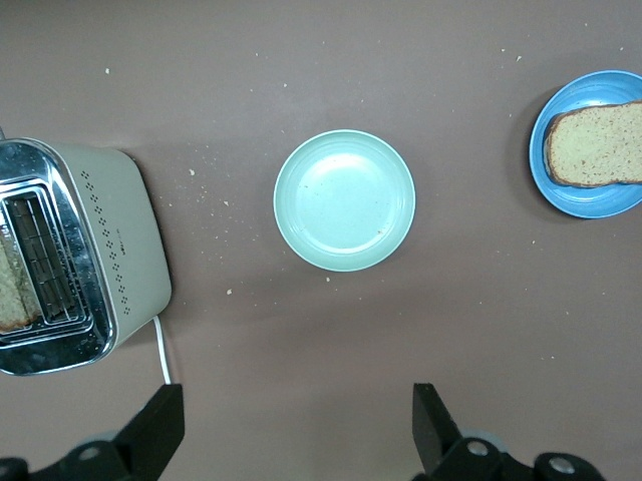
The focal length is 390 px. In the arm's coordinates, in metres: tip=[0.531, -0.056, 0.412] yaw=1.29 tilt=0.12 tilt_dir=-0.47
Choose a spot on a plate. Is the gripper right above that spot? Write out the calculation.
Plate: pixel (344, 190)
Spot straight below the gripper: (323, 230)
Offset right in the picture ≈ 0.032 m
Offset up in the picture ≈ 0.056 m
Picture right, in the arm's axes = (cos(yaw), sin(yaw)) = (cos(1.29), sin(1.29)) = (0.277, 0.961)
Picture up, in the arm's axes = (-sin(yaw), cos(yaw)) = (-0.961, 0.277)
Move = offset right × picture right + offset up × picture up = 0.032 × (0.277, 0.961) + 0.056 × (-0.961, 0.277) = (-0.045, 0.046) m
Goal = tip + move = (0.531, -0.056) + (-0.045, 0.046) = (0.486, -0.010) m
Distance to move = √((-0.045)² + 0.046²) = 0.064 m
Lined up (within 0.02 m)? 0.064 ≥ 0.02, so no
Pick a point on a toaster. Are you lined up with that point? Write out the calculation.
Toaster: pixel (85, 275)
Spot straight below the gripper: (323, 230)
Offset right in the picture ≈ -0.244 m
Offset up in the picture ≈ -0.014 m
Picture right, in the arm's axes = (cos(yaw), sin(yaw)) = (cos(1.29), sin(1.29)) = (0.277, 0.961)
Picture up, in the arm's axes = (-sin(yaw), cos(yaw)) = (-0.961, 0.277)
Move = offset right × picture right + offset up × picture up = -0.244 × (0.277, 0.961) + (-0.014) × (-0.961, 0.277) = (-0.054, -0.238) m
Goal = tip + move = (0.531, -0.056) + (-0.054, -0.238) = (0.477, -0.294) m
Distance to move = √((-0.054)² + (-0.238)²) = 0.244 m
Lined up (within 0.02 m)? 0.244 ≥ 0.02, so no
